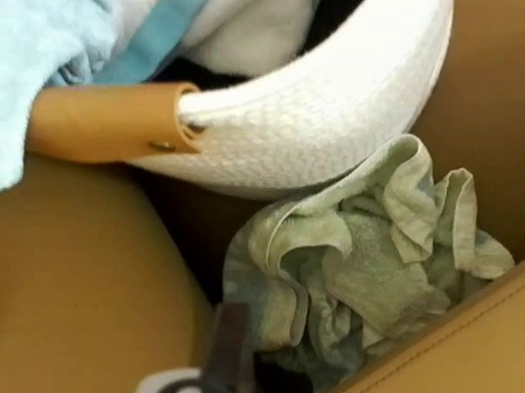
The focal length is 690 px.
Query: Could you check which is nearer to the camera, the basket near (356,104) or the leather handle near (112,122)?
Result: The leather handle
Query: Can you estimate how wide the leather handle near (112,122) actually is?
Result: 4 cm
